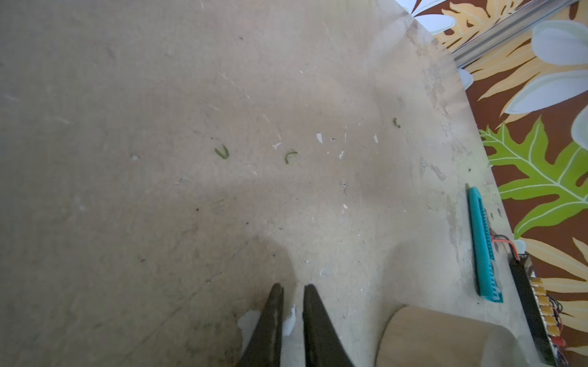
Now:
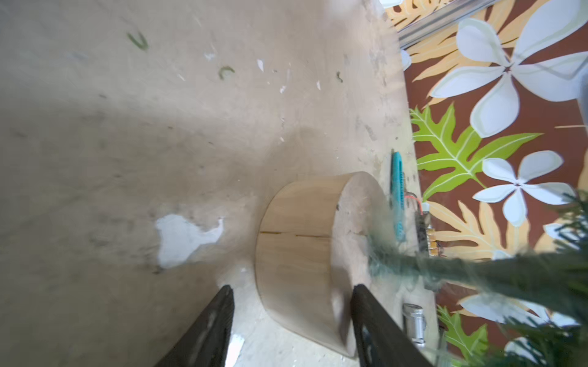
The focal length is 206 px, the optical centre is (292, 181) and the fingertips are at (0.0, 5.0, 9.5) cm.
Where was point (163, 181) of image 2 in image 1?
[242, 277]
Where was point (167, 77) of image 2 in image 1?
[244, 176]
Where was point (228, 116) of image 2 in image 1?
[294, 197]
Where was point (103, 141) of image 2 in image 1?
[197, 250]
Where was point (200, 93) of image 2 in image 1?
[270, 182]
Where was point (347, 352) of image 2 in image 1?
out of view
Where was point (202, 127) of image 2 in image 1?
[273, 215]
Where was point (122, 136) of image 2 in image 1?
[211, 241]
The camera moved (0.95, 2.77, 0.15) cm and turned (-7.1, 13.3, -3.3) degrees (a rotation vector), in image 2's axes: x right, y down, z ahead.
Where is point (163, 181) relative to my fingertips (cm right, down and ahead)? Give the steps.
In image 1: (242, 277)
Lens distortion: small, but non-square pixels can throw off triangulation
Depth ≈ 8.8 cm
Right of the camera = (x − centre x) × depth / focal length = (163 − 292) × 8.8 / 206 = -5.5 cm
Down from the camera = (y − centre y) × depth / focal length = (181 − 181) × 8.8 / 206 = 0.0 cm
From the fingertips = (right, down, depth) − fingertips = (-5.5, 0.0, 8.8) − (0.0, 5.0, 9.5) = (-5.5, -5.0, -0.7) cm
Would the fingertips close on that exact spot? no
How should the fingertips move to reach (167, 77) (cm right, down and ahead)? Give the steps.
In image 1: (244, 176)
Lens distortion: small, but non-square pixels can throw off triangulation
Depth ≈ 9.4 cm
Right of the camera ≈ -5.7 cm
Down from the camera ≈ -4.4 cm
From the fingertips = (right, down, depth) − fingertips = (-5.7, -4.4, 9.4) − (0.0, 5.0, 9.5) = (-5.7, -9.4, -0.1) cm
Would the fingertips close on that exact spot? no
